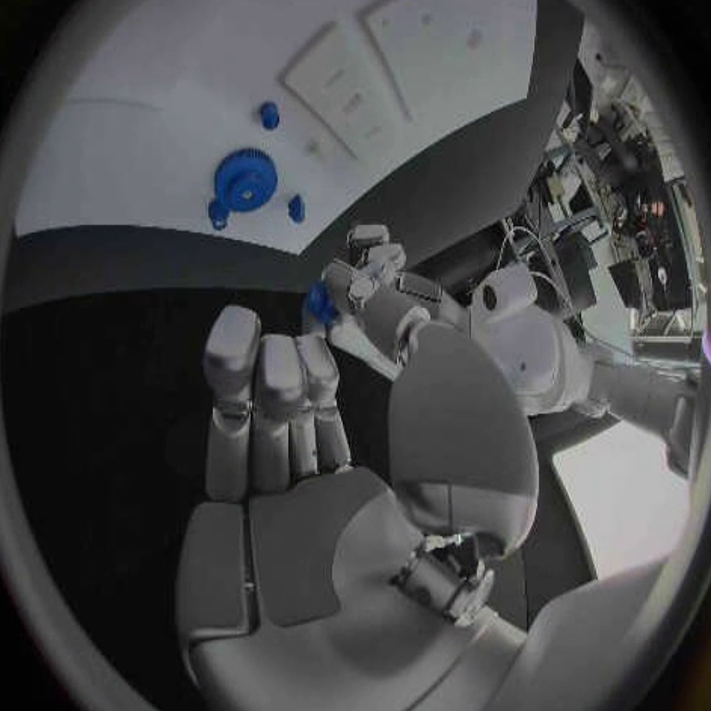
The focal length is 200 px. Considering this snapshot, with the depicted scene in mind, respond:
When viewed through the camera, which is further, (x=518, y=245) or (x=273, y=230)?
(x=518, y=245)

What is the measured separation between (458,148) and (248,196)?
27.6 centimetres

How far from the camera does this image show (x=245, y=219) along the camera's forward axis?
0.202 metres

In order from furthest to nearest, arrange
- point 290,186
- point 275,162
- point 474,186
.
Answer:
point 474,186, point 290,186, point 275,162

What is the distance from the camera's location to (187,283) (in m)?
0.243

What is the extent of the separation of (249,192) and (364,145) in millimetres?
123

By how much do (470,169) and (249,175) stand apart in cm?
33.2

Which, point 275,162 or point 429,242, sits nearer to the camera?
point 275,162

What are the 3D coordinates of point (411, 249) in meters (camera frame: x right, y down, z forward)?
(0.156, -0.235, 0.523)

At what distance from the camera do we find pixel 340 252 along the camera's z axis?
392mm

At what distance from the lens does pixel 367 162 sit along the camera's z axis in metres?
0.197

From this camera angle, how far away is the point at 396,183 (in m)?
0.252

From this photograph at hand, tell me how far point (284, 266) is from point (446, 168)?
0.310m

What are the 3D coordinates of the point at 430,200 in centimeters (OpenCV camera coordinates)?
(14.1, -23.1, 32.0)

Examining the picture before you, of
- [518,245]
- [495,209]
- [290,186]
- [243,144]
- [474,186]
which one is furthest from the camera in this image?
[518,245]

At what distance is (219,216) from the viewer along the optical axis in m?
0.157

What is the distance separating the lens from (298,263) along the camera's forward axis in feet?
1.203

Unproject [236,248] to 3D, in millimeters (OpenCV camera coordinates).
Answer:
(-168, -121, 241)

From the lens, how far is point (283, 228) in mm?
251

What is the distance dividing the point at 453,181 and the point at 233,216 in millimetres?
345

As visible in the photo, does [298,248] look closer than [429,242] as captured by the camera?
Yes

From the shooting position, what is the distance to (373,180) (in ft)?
0.754

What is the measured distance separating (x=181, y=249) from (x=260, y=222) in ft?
0.348
